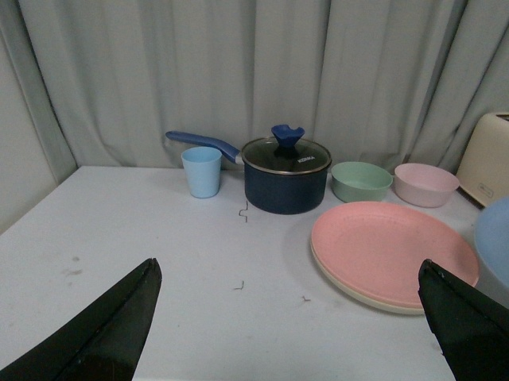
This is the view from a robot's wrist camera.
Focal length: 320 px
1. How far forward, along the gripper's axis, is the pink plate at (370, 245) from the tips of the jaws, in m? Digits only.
0.313
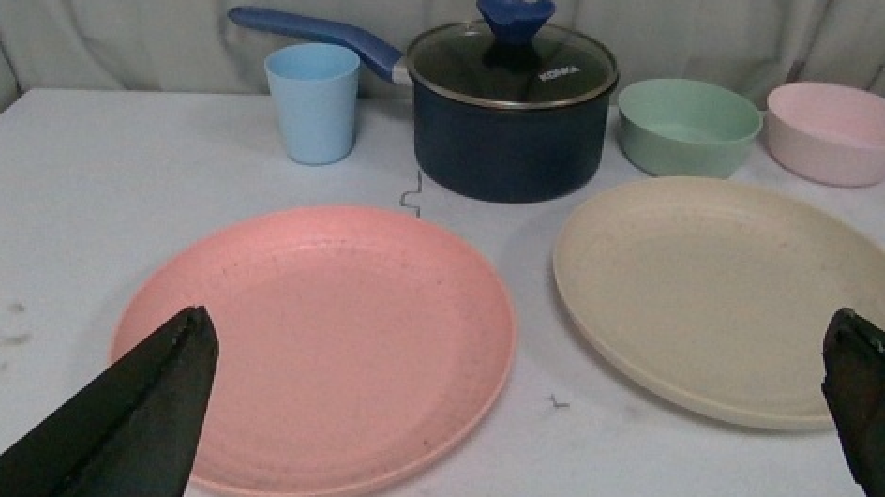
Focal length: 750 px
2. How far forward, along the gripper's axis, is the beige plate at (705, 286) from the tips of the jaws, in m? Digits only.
0.307
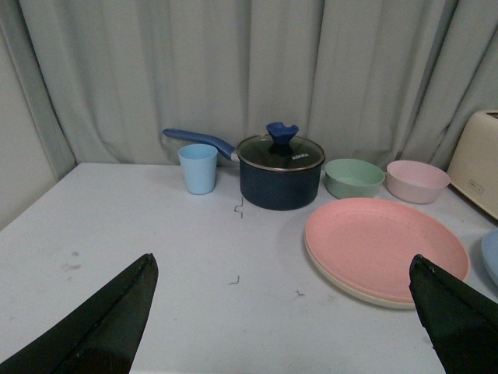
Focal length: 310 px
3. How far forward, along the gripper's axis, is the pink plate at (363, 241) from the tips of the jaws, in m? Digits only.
0.313
